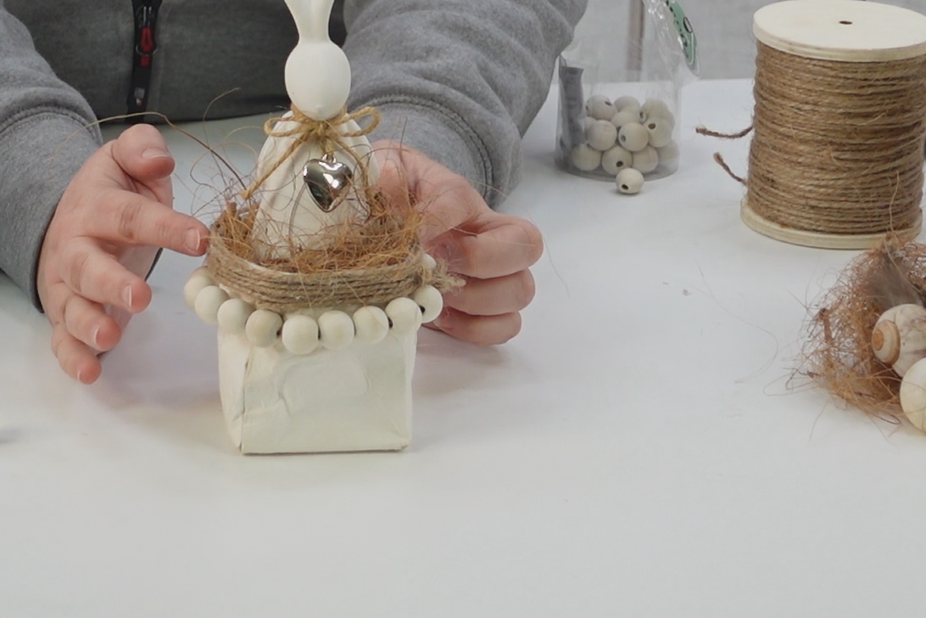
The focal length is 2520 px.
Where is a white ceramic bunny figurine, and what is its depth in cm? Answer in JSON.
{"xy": [315, 95], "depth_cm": 115.7}
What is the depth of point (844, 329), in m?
1.283
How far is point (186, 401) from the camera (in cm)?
124.9
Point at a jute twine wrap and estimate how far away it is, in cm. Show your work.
Position in the image: (315, 284)
Endpoints: (208, 271), (449, 287)
Size in pixels = sqrt((449 - 208)^2 + (287 - 271)^2) = 242 px
Actual size: about 11.2 cm
Distance from the camera = focal length * actual size / size in pixels = 2520 * 11.2 / 242 = 116.6 cm
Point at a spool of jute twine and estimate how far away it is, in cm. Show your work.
Position in the image: (838, 120)
Endpoints: (825, 244), (850, 0)
Size in pixels = sqrt((850 - 825)^2 + (244 - 0)^2) = 245 px
Actual size: about 14.1 cm
Distance from the camera = focal length * actual size / size in pixels = 2520 * 14.1 / 245 = 145.0 cm
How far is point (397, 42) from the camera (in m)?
1.484
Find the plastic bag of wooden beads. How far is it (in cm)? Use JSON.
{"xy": [627, 95], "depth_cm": 159.7}
